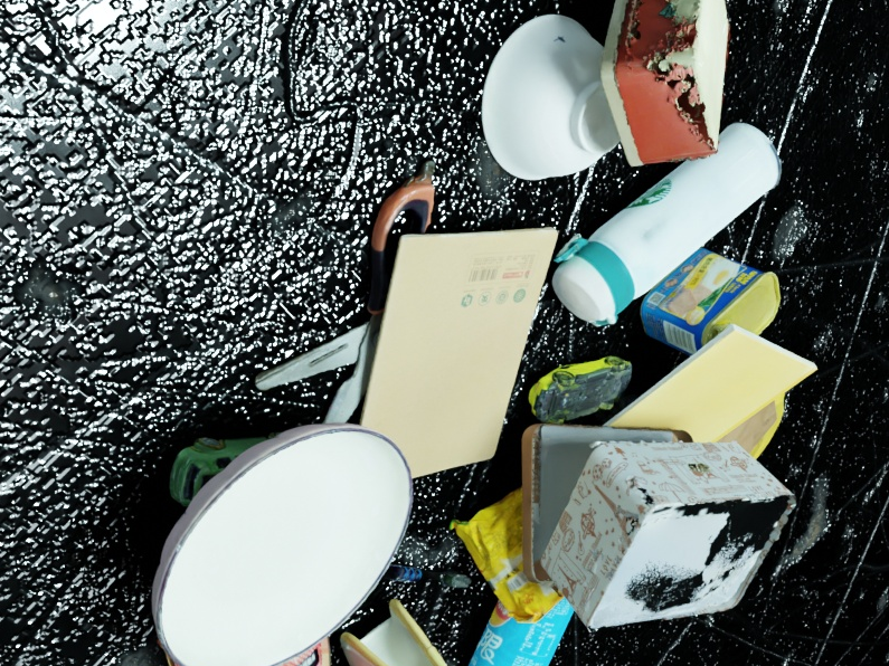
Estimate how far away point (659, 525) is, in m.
0.783
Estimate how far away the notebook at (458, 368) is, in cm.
76.6
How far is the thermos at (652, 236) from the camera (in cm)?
85.4
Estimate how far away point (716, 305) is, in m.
0.903
